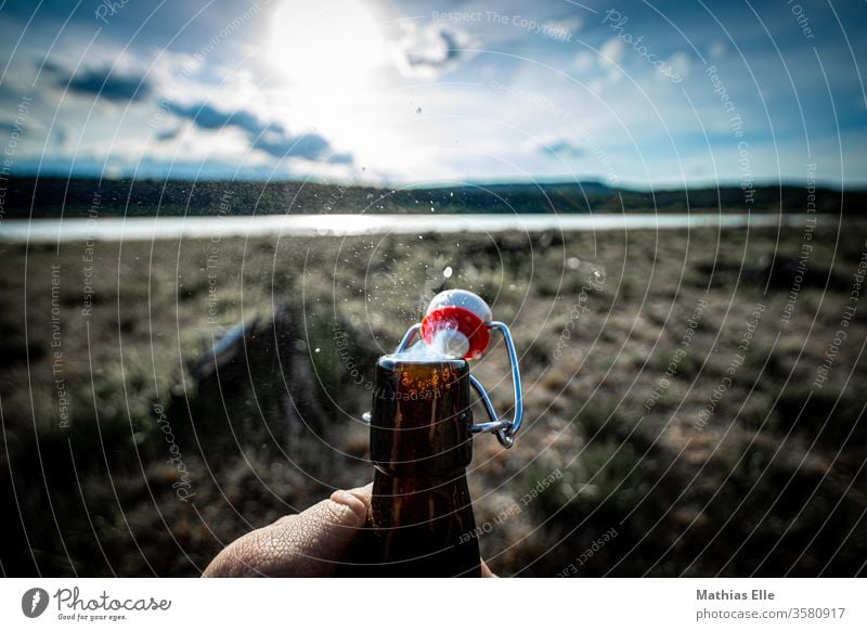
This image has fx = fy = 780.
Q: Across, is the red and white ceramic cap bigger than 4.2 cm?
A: no
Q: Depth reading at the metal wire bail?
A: about 25.4 cm
